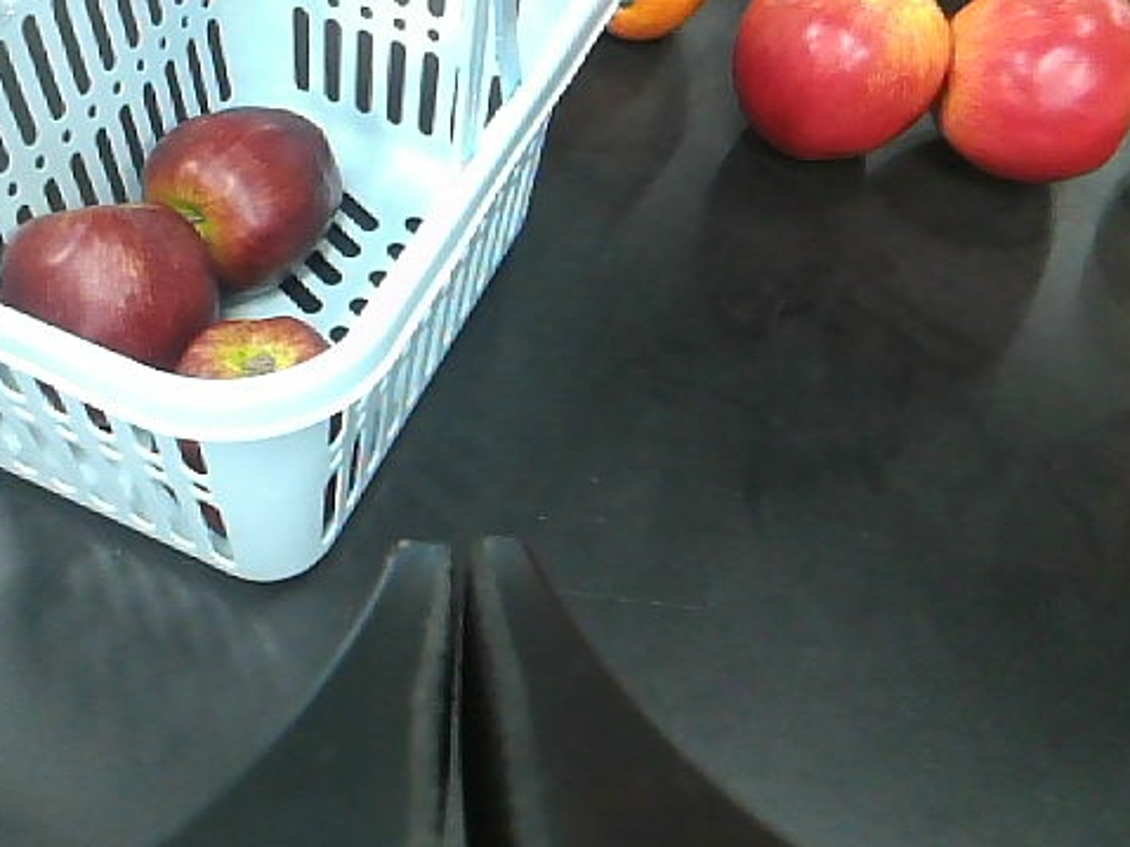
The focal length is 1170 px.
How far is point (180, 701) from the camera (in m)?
0.395
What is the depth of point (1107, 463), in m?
0.492
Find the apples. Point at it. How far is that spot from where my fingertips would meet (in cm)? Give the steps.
Where the fingertips would meet: at (461, 631), depth ≈ 12.0 cm
Apples: at (244, 189), depth ≈ 45.3 cm
Forward = object depth - fingertip depth = 45.3 - 12.0 = 33.3 cm
Right of the fingertips ≈ -8.4 cm
Down from the fingertips ≈ -8.9 cm
Straight-line distance = √(forward² + right² + down²) = √(33.3² + (-8.4)² + (-8.9)²) = 35.5 cm
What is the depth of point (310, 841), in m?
0.067
